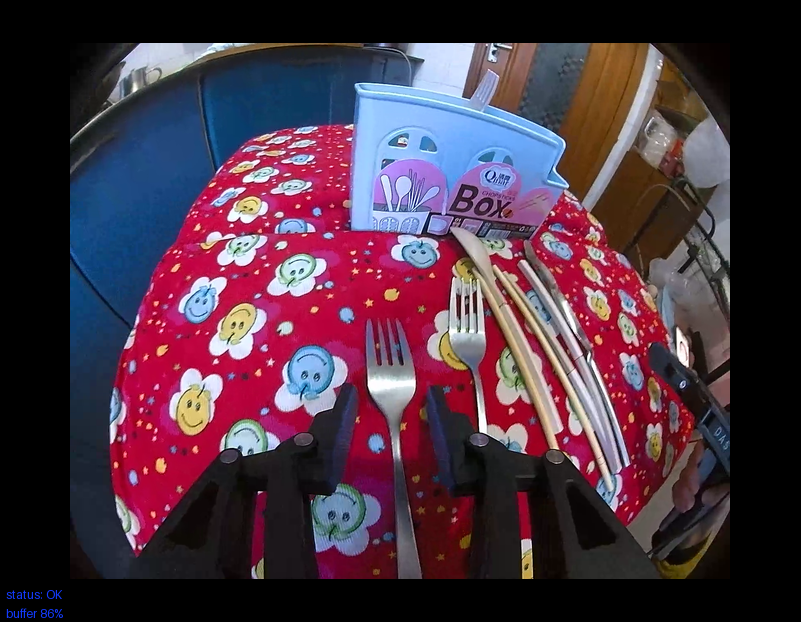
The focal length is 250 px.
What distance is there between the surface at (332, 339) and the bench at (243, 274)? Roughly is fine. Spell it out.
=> Nine centimetres
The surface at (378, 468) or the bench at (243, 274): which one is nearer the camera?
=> The surface at (378, 468)
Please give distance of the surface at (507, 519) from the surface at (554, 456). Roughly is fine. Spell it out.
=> Three centimetres
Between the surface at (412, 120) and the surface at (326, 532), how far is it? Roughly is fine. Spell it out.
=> Twenty-two centimetres
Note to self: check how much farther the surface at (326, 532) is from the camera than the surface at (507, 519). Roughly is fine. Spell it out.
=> Four centimetres
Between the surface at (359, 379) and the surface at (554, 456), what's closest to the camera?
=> The surface at (554, 456)
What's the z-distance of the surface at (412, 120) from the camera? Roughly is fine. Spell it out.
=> Eleven centimetres
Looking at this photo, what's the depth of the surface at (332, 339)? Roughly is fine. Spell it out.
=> Fourteen centimetres
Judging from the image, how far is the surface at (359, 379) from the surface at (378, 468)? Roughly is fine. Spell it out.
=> Five centimetres
